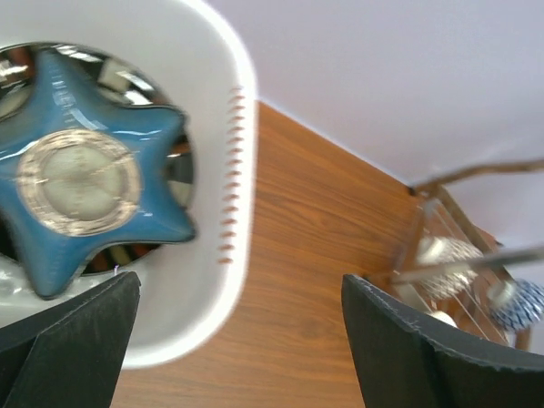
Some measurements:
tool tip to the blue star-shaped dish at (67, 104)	28 cm
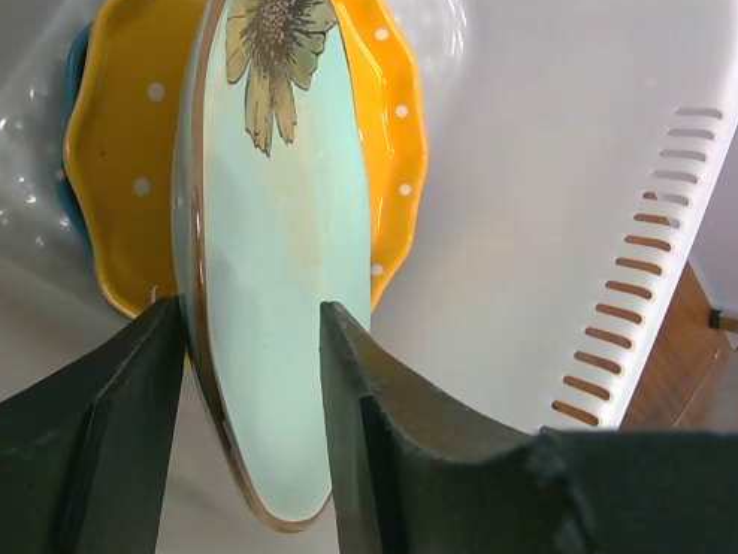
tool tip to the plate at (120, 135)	10 cm
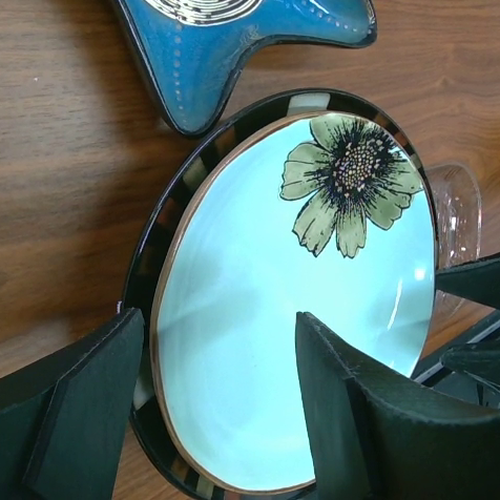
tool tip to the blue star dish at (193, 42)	14 cm
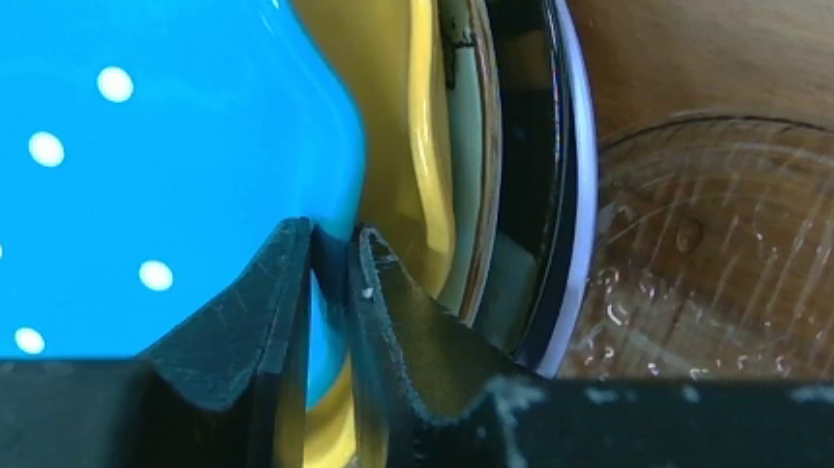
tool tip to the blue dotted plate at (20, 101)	7 cm
